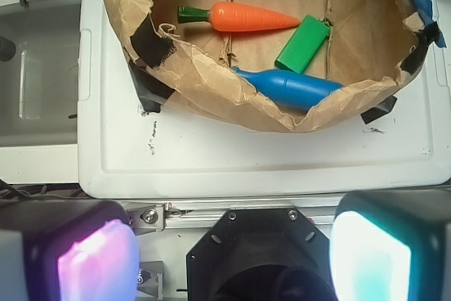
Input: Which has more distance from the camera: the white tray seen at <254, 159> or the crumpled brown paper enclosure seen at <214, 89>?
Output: Looks like the white tray.
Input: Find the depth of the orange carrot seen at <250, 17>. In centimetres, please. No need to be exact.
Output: 27 centimetres or so.
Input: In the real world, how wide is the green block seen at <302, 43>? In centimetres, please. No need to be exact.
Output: Close to 3 centimetres.
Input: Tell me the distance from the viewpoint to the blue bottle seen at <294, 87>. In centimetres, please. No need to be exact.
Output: Close to 26 centimetres.
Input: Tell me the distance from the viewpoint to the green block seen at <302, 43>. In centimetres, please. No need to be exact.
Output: Around 28 centimetres.
